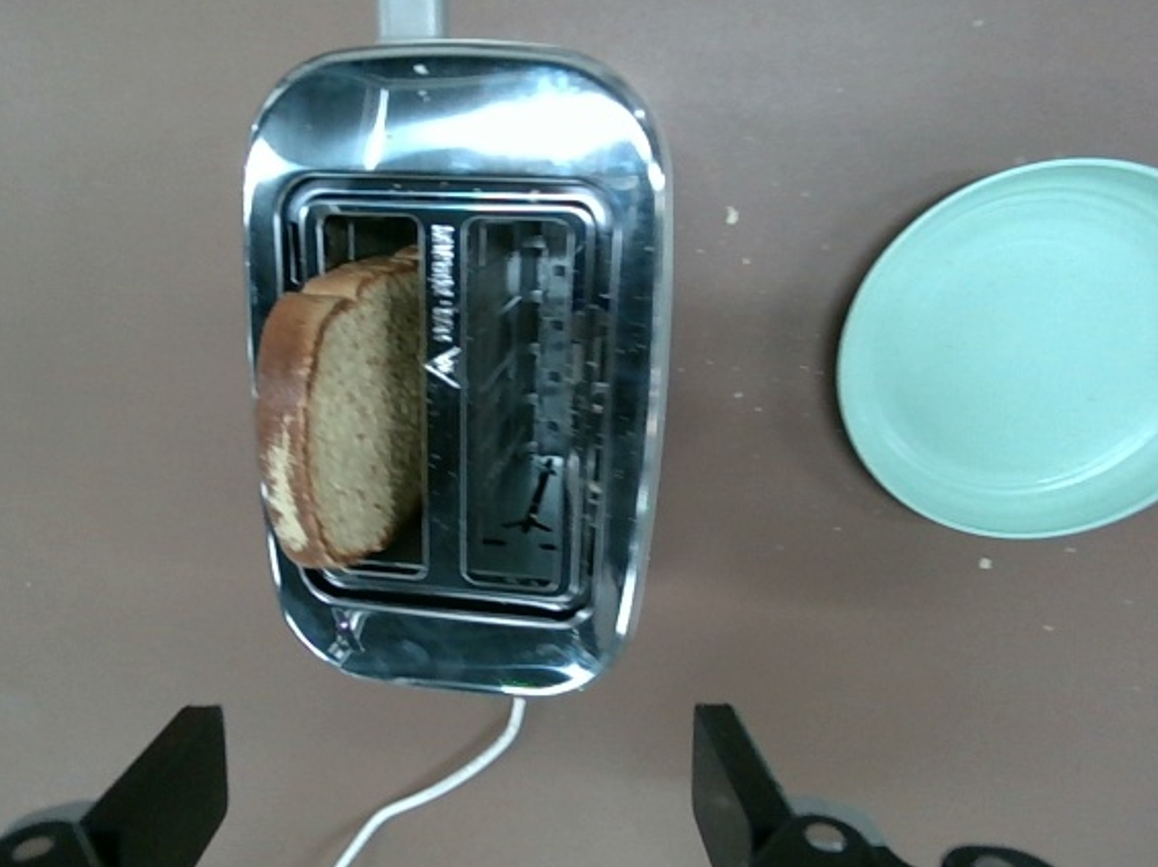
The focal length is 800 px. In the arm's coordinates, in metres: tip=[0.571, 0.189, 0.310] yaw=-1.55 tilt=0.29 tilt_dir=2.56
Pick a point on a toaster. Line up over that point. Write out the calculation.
Toaster: at (457, 362)
Where the gripper would land: (548, 465)
Offset right in the image ≈ -0.032 m
Offset up in the image ≈ 0.040 m
Image right, in the arm's axes = (cos(yaw), sin(yaw)) = (cos(-1.55), sin(-1.55)) = (0.021, -1.000)
Image up, in the arm's axes = (-sin(yaw), cos(yaw)) = (1.000, 0.021)
Move = offset right × image right + offset up × image up = -0.032 × (0.021, -1.000) + 0.040 × (1.000, 0.021) = (0.039, 0.033) m
Goal = tip + move = (0.571, 0.189) + (0.039, 0.033) = (0.610, 0.222) m
Distance to move = √(0.039² + 0.033²) = 0.051 m
Already lined up (within 0.02 m)? 0.051 ≥ 0.02, so no
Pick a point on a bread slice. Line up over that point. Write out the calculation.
Bread slice: at (342, 416)
Where the gripper would land: (548, 465)
Offset right in the image ≈ -0.066 m
Offset up in the image ≈ 0.027 m
Image right, in the arm's axes = (cos(yaw), sin(yaw)) = (cos(-1.55), sin(-1.55)) = (0.021, -1.000)
Image up, in the arm's axes = (-sin(yaw), cos(yaw)) = (1.000, 0.021)
Move = offset right × image right + offset up × image up = -0.066 × (0.021, -1.000) + 0.027 × (1.000, 0.021) = (0.026, 0.067) m
Goal = tip + move = (0.571, 0.189) + (0.026, 0.067) = (0.597, 0.256) m
Distance to move = √(0.026² + 0.067²) = 0.072 m
Already lined up (within 0.02 m)? 0.072 ≥ 0.02, so no
